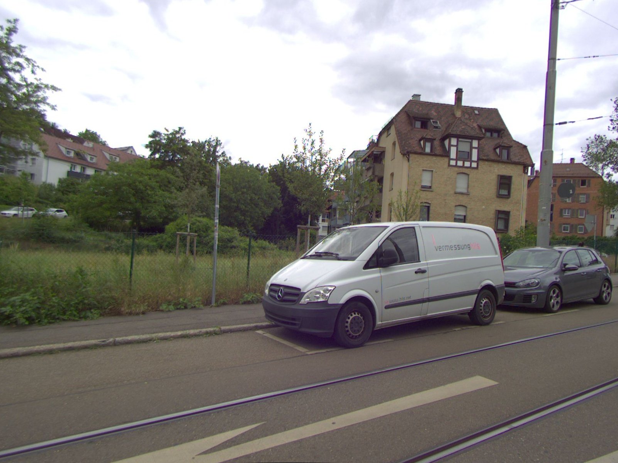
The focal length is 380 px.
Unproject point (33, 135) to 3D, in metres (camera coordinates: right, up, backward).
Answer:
(-20.63, 6.95, -27.71)

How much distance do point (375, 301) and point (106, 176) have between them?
1632 inches

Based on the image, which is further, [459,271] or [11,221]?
[11,221]

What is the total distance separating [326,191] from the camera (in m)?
12.0

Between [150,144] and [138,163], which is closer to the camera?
[138,163]

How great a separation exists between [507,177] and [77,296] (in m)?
38.1

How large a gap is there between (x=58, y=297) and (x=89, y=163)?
81419 mm

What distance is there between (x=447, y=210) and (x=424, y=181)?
3.37 m

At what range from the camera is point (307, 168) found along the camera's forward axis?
39.4ft

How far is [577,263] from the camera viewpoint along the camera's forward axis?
382 inches

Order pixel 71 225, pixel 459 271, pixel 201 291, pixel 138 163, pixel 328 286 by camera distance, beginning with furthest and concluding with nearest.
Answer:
pixel 138 163, pixel 71 225, pixel 201 291, pixel 459 271, pixel 328 286

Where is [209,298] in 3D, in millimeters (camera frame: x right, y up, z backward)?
(-2154, -1403, -8128)

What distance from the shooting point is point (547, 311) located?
27.2 feet

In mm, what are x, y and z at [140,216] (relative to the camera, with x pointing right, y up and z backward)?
(-19829, 1687, -43787)

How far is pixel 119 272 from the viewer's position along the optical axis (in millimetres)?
7403

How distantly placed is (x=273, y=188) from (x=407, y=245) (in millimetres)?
47863

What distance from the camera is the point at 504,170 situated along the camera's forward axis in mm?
36761

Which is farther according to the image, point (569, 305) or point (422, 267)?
point (569, 305)

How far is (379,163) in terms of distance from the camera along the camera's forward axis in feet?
135

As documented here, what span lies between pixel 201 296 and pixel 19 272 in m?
3.37

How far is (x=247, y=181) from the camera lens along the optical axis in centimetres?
5067

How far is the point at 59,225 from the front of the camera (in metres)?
36.0

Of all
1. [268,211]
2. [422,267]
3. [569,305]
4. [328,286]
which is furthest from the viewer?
[268,211]
